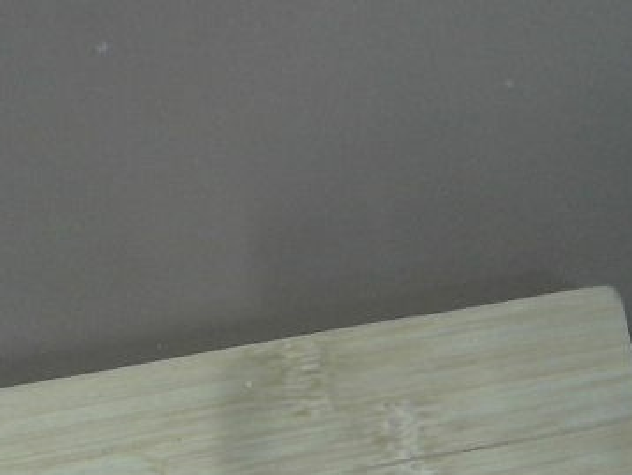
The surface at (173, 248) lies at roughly 0.218 metres from the camera.
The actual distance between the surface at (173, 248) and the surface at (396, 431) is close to 0.074 metres.
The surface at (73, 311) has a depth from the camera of 0.212 metres.
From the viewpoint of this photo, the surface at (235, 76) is 0.227 metres away.
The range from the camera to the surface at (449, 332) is 0.210 metres.
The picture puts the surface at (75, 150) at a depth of 0.218 metres.
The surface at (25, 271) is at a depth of 0.212 metres.
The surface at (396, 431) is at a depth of 0.205 metres.
